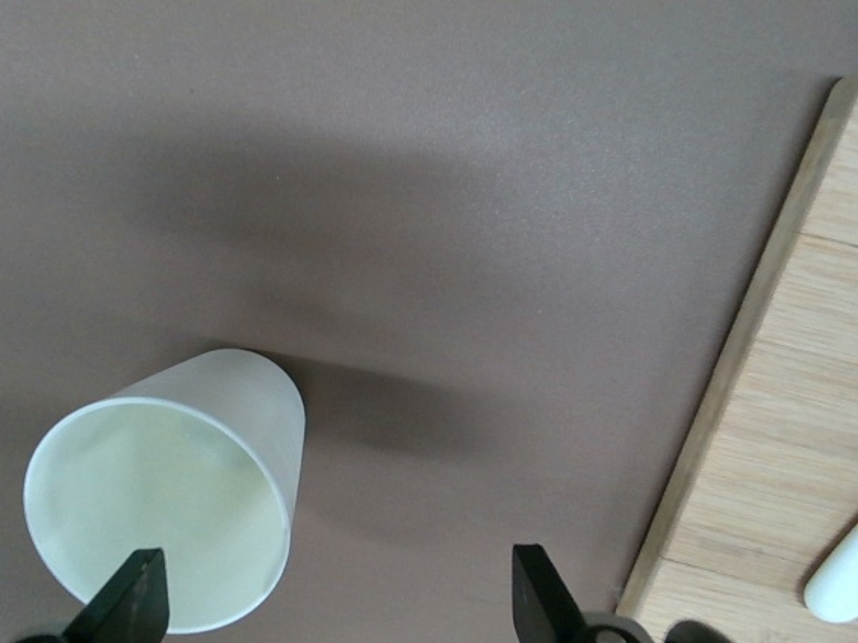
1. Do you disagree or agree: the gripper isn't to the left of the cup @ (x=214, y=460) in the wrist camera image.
Agree.
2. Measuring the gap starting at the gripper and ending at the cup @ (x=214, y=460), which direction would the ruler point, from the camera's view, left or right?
Left.
